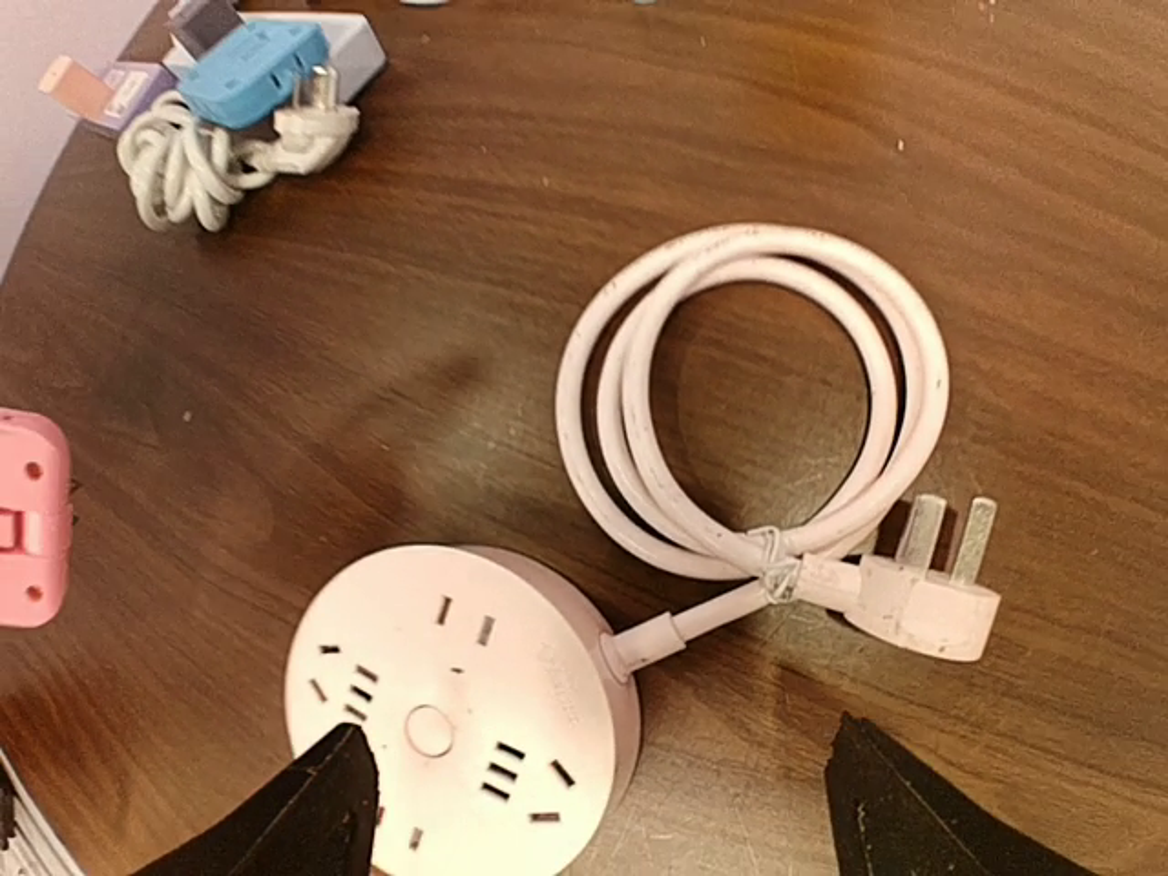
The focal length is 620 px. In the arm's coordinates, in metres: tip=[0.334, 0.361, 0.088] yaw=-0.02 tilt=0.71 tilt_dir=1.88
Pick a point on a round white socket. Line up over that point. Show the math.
Round white socket: at (460, 652)
Going straight down, the gripper lands at: (674, 695)
Offset right in the image ≈ -0.048 m
Offset up in the image ≈ 0.014 m
Image right, in the arm's axes = (cos(yaw), sin(yaw)) = (cos(-0.02), sin(-0.02)) = (1.000, -0.020)
Image up, in the arm's axes = (-sin(yaw), cos(yaw)) = (0.020, 1.000)
Move = offset right × image right + offset up × image up = -0.048 × (1.000, -0.020) + 0.014 × (0.020, 1.000) = (-0.048, 0.015) m
New position = tip + move = (0.334, 0.361) + (-0.048, 0.015) = (0.286, 0.376) m
Length of the move = √((-0.048)² + 0.015²) = 0.050 m
Already lined up (within 0.02 m)? 0.050 ≥ 0.02, so no
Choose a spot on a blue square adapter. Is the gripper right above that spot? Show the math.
Blue square adapter: at (252, 72)
Going straight down, the gripper lands at: (674, 695)
Offset right in the image ≈ -0.139 m
Offset up in the image ≈ 0.217 m
Image right, in the arm's axes = (cos(yaw), sin(yaw)) = (cos(-0.02), sin(-0.02)) = (1.000, -0.020)
Image up, in the arm's axes = (-sin(yaw), cos(yaw)) = (0.020, 1.000)
Move = offset right × image right + offset up × image up = -0.139 × (1.000, -0.020) + 0.217 × (0.020, 1.000) = (-0.135, 0.220) m
New position = tip + move = (0.334, 0.361) + (-0.135, 0.220) = (0.199, 0.581) m
Length of the move = √((-0.135)² + 0.220²) = 0.258 m
Lined up (within 0.02 m)? 0.258 ≥ 0.02, so no
